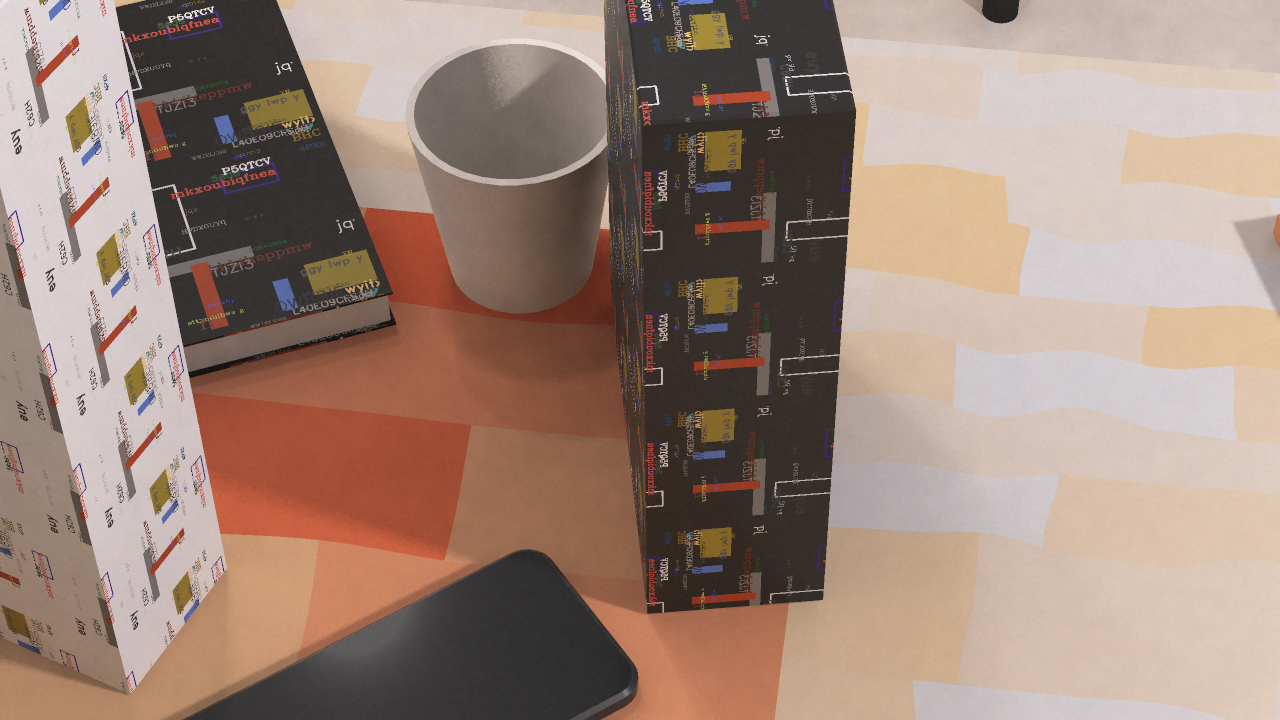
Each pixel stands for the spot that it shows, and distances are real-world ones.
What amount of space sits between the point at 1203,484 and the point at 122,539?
0.365 meters

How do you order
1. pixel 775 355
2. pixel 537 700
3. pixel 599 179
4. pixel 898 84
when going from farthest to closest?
pixel 898 84 > pixel 599 179 > pixel 537 700 > pixel 775 355

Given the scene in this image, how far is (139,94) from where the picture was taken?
1043 mm

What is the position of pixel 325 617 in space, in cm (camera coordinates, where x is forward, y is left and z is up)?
(89.8, 10.4, -8.5)

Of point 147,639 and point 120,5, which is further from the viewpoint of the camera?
point 120,5

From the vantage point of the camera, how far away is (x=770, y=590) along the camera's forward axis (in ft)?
2.930

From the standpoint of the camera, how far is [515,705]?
2.834 feet

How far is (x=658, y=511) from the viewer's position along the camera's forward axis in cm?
85.7

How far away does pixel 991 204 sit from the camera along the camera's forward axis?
3.360ft

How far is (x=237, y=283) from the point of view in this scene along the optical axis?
97.6 cm

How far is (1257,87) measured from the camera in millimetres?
1066

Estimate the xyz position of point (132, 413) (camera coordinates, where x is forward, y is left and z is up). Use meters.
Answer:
(0.814, 0.152, -0.016)

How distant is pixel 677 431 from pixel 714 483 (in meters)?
0.029

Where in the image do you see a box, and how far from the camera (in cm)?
(728, 287), 78.4 cm

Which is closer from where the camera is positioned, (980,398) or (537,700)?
(537,700)

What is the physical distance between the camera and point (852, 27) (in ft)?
6.956

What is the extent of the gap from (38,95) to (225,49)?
35.5 centimetres

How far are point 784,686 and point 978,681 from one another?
63mm
